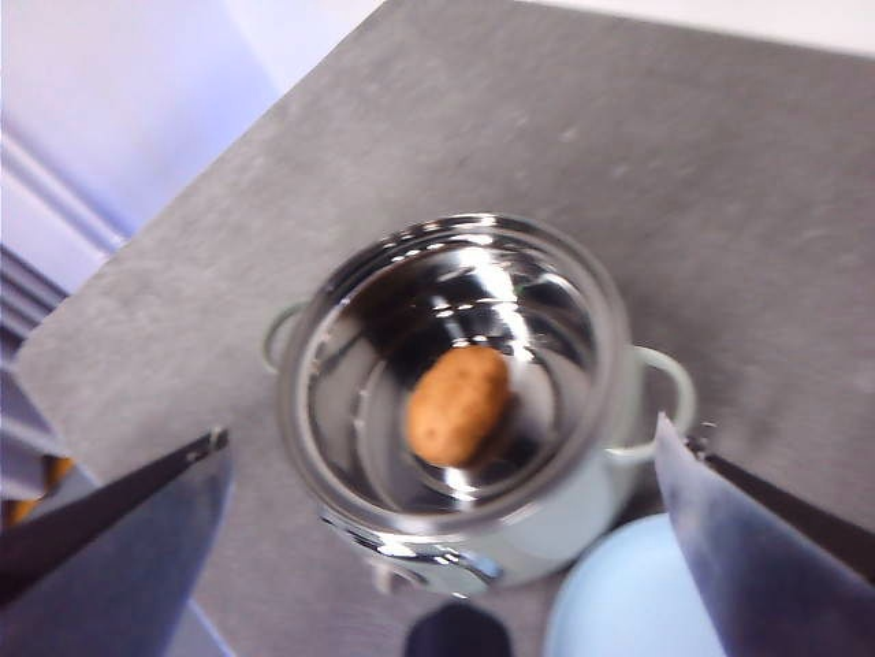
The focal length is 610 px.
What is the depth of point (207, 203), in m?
0.790
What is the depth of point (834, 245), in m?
0.507
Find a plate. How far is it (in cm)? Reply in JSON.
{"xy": [622, 608], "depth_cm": 41.2}
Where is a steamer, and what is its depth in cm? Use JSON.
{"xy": [294, 397], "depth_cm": 42.0}
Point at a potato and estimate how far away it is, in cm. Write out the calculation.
Position in the image: (458, 403)
Opposite edges: (422, 458), (495, 349)
Size in pixels = √((495 − 422)² + (458 − 349)²) = 131 px
True size ≈ 9.2 cm
Depth = focal length × true size / size in pixels = 610 × 9.2 / 131 = 42.8 cm
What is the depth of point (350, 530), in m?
0.376
